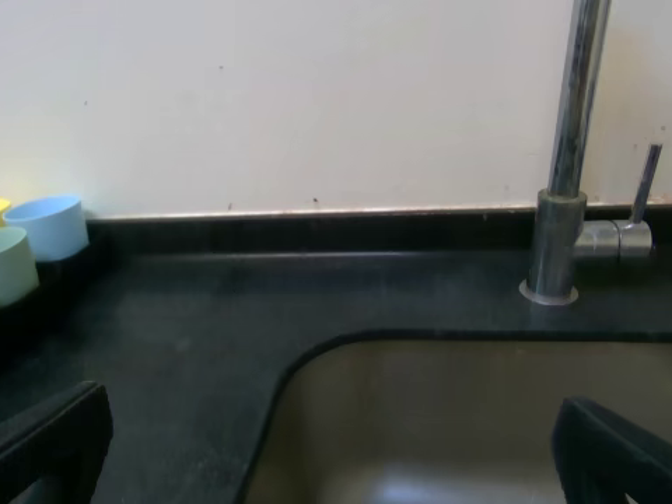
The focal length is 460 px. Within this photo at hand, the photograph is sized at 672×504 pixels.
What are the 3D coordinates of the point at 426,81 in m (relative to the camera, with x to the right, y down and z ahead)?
(0.088, -0.166, 0.449)

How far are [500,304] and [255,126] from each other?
0.996 ft

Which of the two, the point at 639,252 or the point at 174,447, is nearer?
the point at 174,447

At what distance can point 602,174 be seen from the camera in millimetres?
466

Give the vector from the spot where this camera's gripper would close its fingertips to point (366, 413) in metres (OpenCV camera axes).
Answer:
(0.025, 0.105, 0.287)

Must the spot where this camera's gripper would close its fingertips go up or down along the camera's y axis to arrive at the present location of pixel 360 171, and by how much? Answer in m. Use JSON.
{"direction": "up", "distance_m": 0.118}

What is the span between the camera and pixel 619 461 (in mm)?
75

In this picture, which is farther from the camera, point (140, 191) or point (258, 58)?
point (140, 191)

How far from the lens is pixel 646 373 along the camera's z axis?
364 millimetres

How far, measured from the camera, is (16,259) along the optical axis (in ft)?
1.32

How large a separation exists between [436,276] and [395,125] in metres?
0.16

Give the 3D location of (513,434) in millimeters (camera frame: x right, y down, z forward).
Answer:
(153, 158, 394)

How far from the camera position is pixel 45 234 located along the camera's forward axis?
45.9 cm

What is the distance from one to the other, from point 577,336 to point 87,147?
533 mm

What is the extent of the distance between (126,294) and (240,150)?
19.3 centimetres

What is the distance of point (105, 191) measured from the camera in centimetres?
54.0

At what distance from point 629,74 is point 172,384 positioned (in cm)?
48.4

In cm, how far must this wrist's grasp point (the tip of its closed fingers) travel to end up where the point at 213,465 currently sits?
21.1

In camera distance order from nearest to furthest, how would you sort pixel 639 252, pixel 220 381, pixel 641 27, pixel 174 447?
pixel 174 447 → pixel 220 381 → pixel 639 252 → pixel 641 27

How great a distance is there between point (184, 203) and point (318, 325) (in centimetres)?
24.5

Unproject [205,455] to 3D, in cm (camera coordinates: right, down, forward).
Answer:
(-8.1, 12.5, 28.0)

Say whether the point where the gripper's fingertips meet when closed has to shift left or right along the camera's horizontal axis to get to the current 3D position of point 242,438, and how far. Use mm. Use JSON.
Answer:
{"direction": "left", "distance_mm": 59}

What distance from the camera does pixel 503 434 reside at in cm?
39.5

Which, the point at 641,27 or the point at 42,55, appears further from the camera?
the point at 42,55

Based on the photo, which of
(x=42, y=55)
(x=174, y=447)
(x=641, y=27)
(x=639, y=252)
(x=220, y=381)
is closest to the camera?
(x=174, y=447)

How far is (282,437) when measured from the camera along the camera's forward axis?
31.8 cm

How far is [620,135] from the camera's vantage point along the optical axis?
0.45 meters
